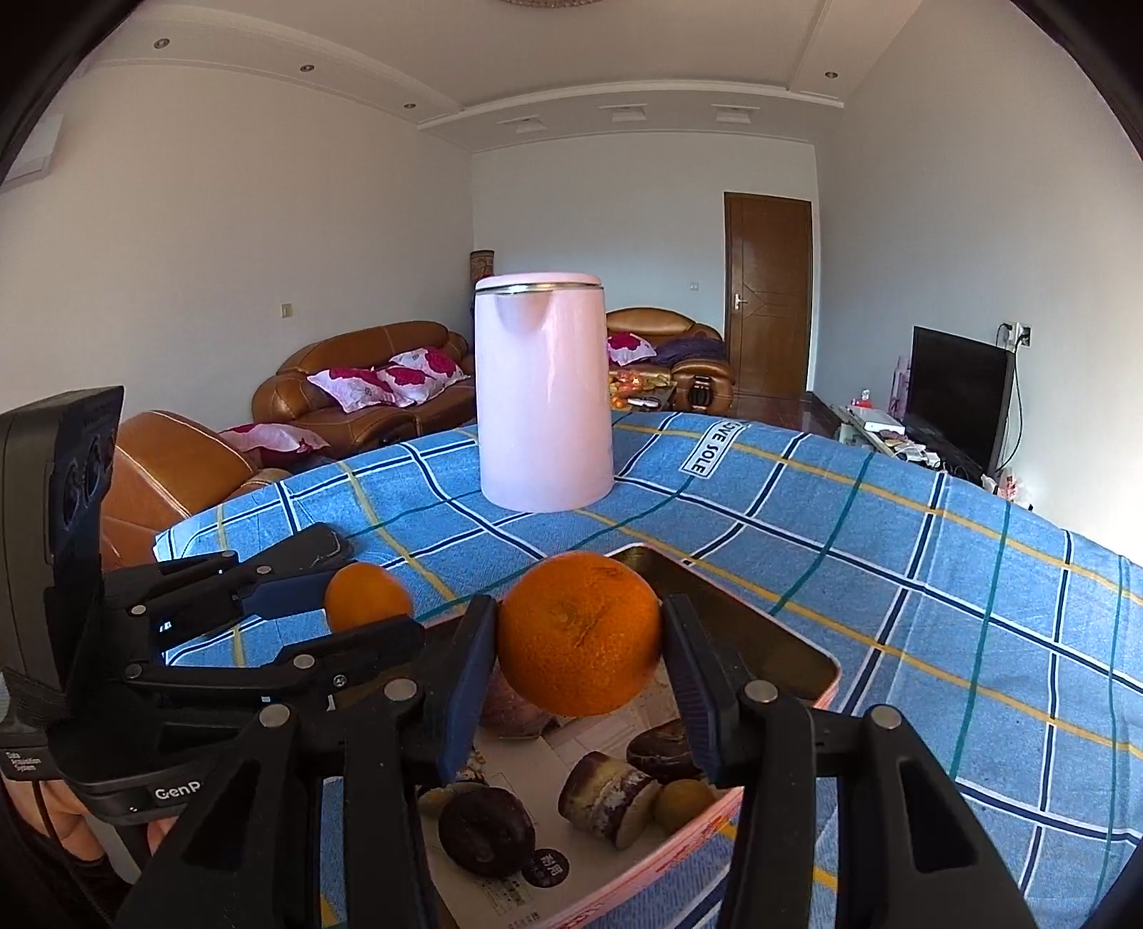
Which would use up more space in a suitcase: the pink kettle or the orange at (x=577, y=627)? the pink kettle
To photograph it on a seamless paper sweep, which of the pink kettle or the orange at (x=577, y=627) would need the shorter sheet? the orange
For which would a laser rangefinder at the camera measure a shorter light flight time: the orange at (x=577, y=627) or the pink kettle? the orange
